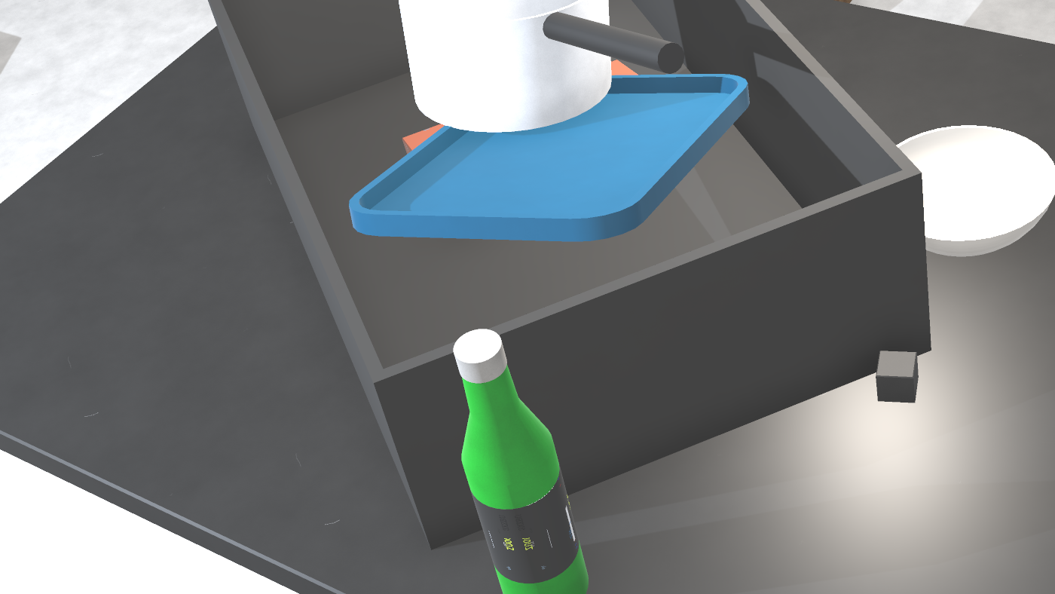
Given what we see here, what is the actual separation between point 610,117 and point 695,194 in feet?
0.396

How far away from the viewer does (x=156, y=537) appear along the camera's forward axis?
233.4cm

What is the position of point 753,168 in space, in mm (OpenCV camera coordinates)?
(194, -110, 1521)

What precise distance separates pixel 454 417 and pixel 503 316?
9.75 inches

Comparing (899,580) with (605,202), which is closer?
(899,580)

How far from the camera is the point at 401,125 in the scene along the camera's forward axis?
166.7 cm

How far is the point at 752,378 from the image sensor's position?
50.34 inches

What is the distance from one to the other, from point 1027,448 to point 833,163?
26.4 cm

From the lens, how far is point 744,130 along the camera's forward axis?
1.547 m

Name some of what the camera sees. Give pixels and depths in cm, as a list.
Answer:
- tray (557, 167): 134.2 cm
- bottle (515, 478): 111.4 cm

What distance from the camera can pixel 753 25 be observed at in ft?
4.648

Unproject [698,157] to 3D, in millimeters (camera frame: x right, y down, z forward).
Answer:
(127, -104, 1317)

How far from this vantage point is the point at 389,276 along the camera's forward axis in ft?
4.938

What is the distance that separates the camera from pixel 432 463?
4.010 ft

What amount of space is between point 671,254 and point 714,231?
0.043m

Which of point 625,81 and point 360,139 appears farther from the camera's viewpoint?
point 360,139

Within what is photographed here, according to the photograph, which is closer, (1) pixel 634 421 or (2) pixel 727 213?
(1) pixel 634 421

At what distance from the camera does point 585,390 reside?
123.0cm
